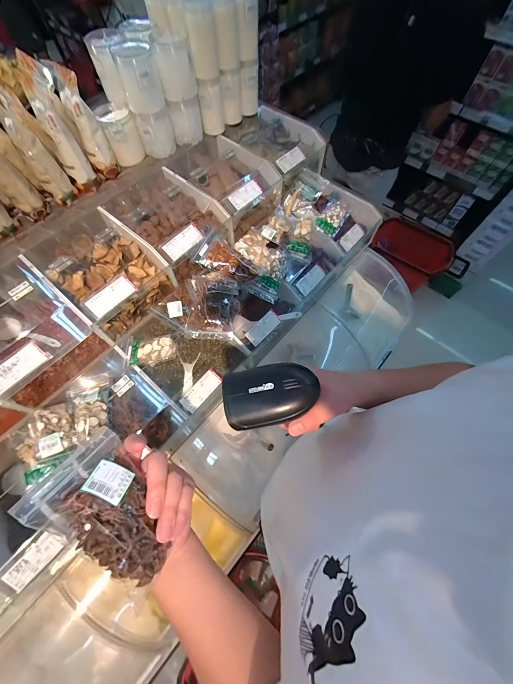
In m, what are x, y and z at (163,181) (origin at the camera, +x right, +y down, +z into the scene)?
(-0.244, -0.422, 0.725)

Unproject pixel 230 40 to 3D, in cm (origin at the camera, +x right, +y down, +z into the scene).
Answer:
(-6.2, -71.2, 65.2)

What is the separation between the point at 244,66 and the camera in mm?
700

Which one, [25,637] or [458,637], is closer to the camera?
[458,637]

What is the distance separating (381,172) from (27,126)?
131.2 cm

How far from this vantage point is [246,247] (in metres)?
0.71

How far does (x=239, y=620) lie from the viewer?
305 mm

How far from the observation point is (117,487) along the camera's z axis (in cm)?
25.8

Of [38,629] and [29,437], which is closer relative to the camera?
[29,437]

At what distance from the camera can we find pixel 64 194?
24.70 inches

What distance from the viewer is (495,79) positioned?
1.18m

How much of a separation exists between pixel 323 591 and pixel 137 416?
488 millimetres

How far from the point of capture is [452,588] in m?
0.15

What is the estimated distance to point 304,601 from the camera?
0.21 meters

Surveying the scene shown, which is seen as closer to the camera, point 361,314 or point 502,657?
point 502,657

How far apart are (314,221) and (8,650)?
1.34 metres

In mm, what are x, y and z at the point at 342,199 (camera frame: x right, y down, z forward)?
(262, -433, 836)

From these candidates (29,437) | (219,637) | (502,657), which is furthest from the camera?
(29,437)

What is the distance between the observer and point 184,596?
29.7 cm

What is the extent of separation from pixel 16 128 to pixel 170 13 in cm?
41.5

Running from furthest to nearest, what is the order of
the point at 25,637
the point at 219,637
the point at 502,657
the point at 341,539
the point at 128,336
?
the point at 25,637 → the point at 128,336 → the point at 219,637 → the point at 341,539 → the point at 502,657

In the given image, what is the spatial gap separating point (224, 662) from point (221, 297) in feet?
1.76

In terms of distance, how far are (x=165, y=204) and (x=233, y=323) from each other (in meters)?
0.36
